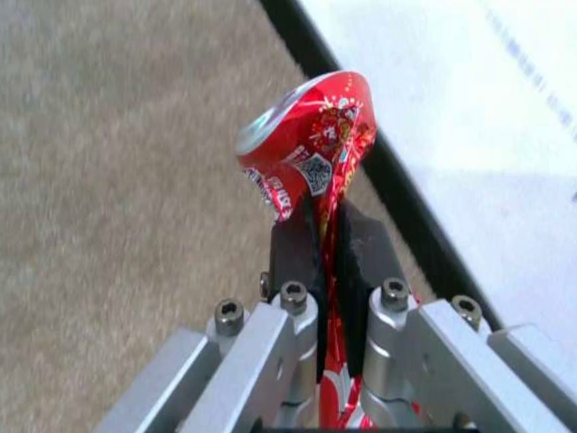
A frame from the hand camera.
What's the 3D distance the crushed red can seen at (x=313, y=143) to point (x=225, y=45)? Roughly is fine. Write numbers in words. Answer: thirty-six centimetres
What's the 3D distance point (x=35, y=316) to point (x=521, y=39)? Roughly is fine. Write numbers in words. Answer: forty-four centimetres
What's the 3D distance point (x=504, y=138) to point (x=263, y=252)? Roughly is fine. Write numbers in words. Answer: twenty-five centimetres
